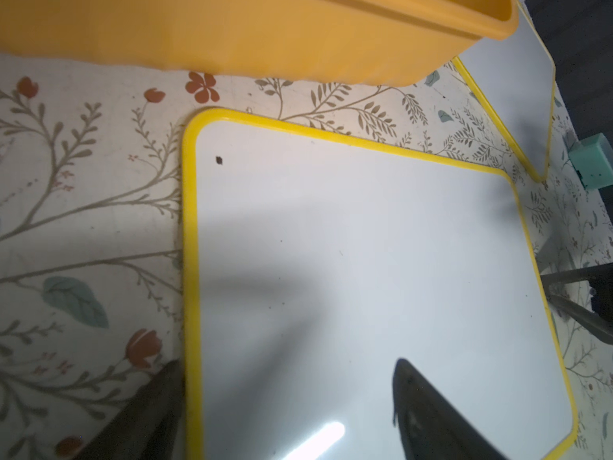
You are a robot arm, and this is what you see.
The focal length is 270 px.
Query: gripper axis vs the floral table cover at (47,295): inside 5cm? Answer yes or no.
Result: no
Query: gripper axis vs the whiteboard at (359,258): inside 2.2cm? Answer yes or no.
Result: no
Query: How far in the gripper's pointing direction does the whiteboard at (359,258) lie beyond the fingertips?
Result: approximately 0.064m
